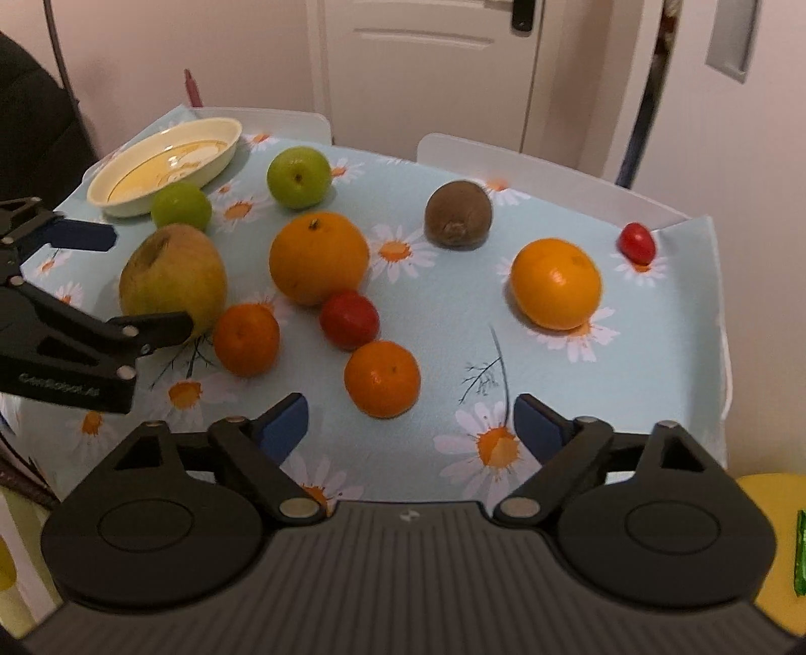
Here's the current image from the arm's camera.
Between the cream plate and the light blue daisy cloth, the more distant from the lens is the cream plate.
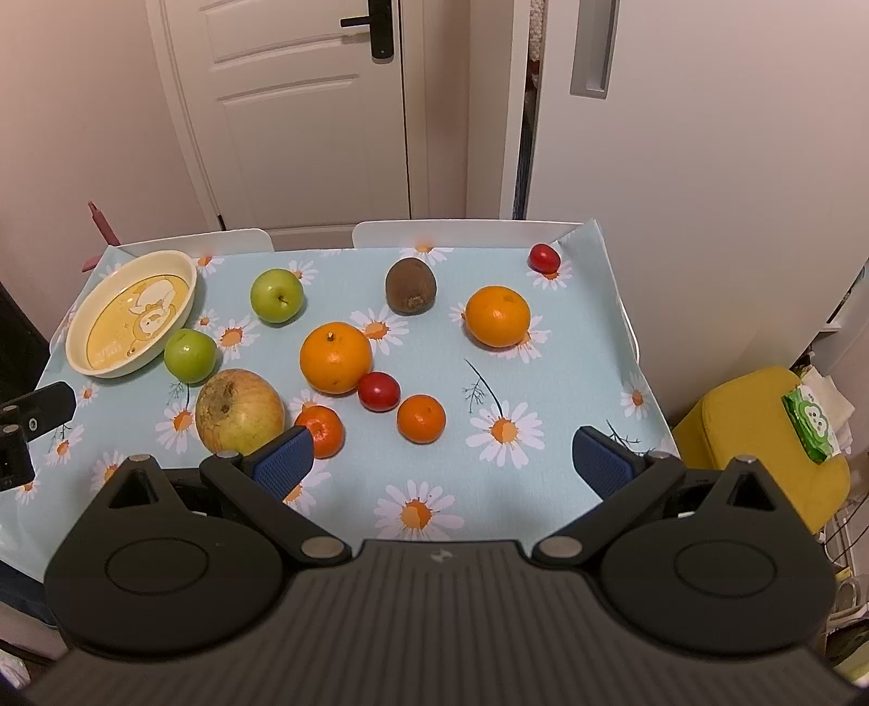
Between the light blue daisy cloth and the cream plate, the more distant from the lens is the cream plate.
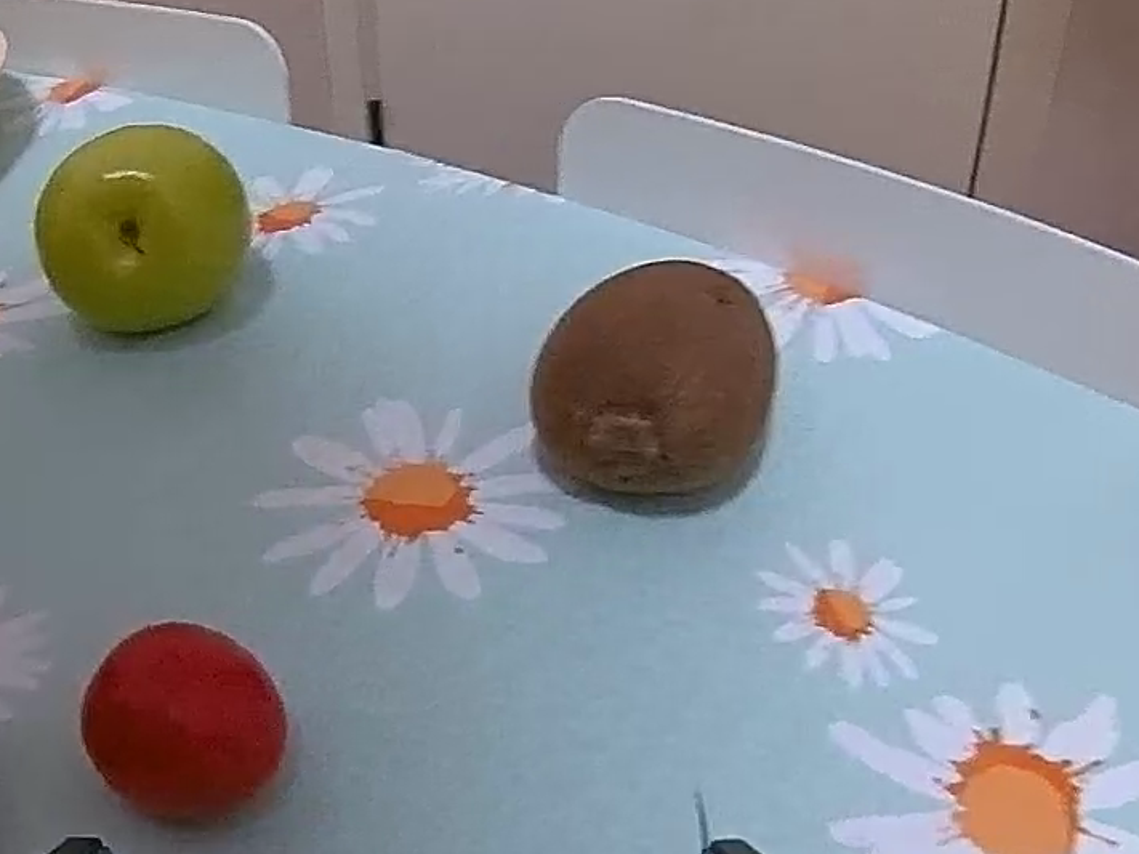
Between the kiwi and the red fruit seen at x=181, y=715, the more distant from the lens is the kiwi.
